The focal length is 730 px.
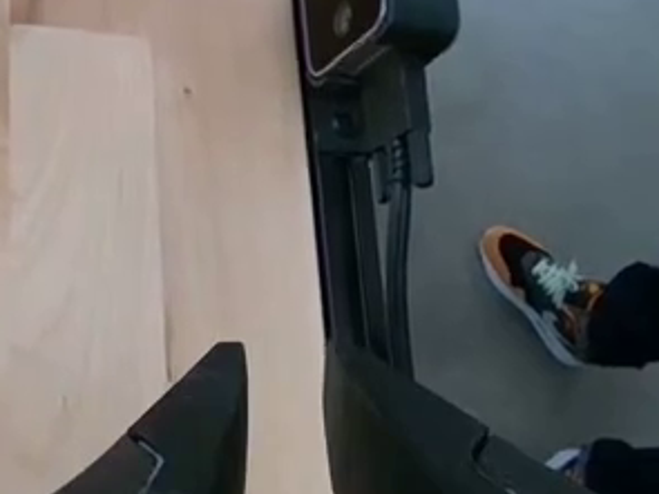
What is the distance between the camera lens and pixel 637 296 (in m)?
1.088

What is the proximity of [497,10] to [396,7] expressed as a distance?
4.328 ft

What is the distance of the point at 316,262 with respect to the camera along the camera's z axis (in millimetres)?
234

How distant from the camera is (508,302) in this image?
4.153 feet

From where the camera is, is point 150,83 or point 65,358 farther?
point 150,83

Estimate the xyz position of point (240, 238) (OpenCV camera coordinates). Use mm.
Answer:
(-28, -3, 224)

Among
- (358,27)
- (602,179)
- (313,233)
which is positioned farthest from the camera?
(602,179)

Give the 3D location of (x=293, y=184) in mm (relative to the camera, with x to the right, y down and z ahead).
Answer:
(-12, -20, 236)

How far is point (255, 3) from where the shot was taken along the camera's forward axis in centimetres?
24.6

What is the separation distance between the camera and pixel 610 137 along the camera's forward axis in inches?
57.63

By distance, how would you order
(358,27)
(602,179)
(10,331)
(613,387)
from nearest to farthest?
(10,331)
(358,27)
(613,387)
(602,179)

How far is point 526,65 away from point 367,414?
1432 mm

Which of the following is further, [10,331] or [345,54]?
[345,54]

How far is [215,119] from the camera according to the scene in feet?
0.753

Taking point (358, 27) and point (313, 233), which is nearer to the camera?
point (358, 27)

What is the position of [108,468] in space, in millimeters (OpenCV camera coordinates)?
(-21, 21, 65)

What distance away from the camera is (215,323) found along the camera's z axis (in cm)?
21.4

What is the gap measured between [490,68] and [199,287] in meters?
1.261

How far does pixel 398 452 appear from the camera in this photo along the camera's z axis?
7.3 cm

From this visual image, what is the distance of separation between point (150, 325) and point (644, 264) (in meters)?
1.050

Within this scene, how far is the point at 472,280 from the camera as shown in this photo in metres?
1.248

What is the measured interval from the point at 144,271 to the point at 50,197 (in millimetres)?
35

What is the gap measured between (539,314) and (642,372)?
26.4 cm
